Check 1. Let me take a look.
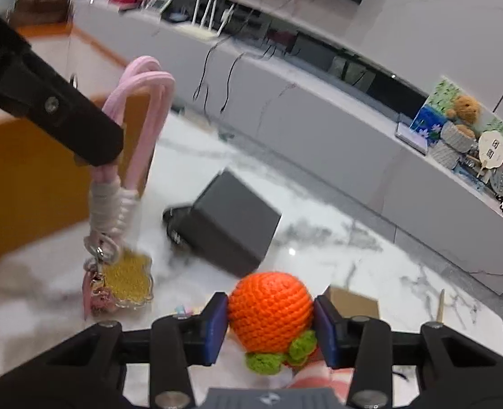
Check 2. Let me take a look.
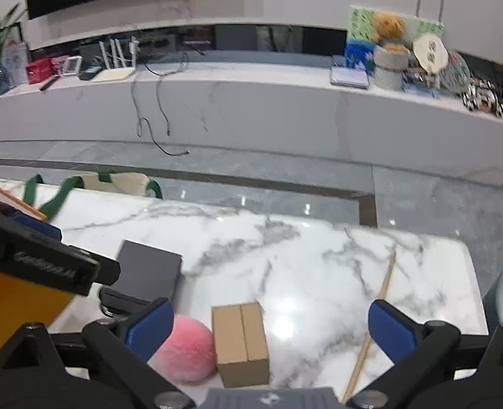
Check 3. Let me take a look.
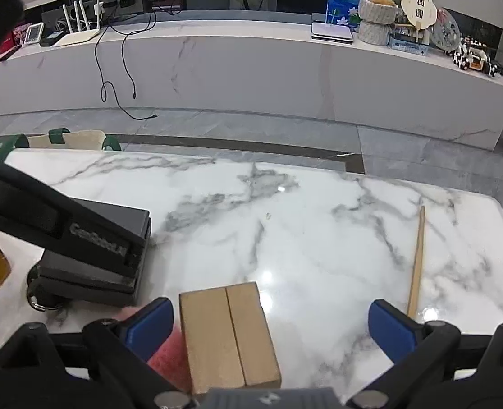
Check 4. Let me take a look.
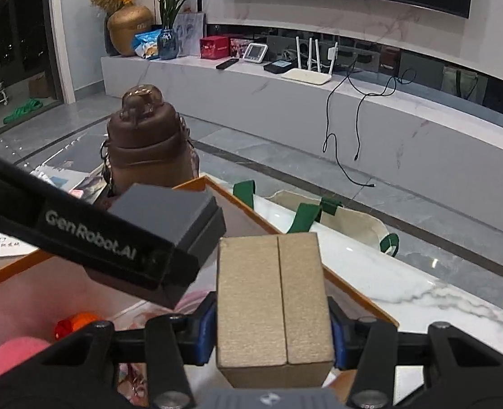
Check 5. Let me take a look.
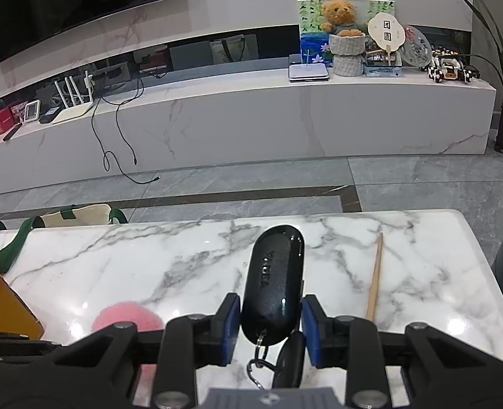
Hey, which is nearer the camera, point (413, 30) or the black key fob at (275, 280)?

Going with the black key fob at (275, 280).

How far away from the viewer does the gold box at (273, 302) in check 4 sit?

Around 4.4 in.

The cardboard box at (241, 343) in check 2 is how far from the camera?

I'd estimate 10.2 in.

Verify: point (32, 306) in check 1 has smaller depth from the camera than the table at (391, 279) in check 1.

Yes.

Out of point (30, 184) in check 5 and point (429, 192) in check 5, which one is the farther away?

Point (30, 184) in check 5 lies farther out.

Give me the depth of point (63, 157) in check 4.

It's about 23.4 in away.

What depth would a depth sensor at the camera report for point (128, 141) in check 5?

52.1 in, roughly.

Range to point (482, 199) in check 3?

Point (482, 199) in check 3 sits about 12.6 in away.

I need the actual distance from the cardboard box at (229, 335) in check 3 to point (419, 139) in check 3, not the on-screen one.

It's about 48.8 in.

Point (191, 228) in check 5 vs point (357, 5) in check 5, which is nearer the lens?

The closer one is point (191, 228) in check 5.

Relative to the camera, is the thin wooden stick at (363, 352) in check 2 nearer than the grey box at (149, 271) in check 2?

Yes.

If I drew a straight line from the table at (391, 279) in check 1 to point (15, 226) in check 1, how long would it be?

14.9 in

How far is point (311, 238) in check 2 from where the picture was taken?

I'd say 17.1 in.

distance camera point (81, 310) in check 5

About 13.0 in.

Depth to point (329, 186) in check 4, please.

Estimated at 48.9 in.

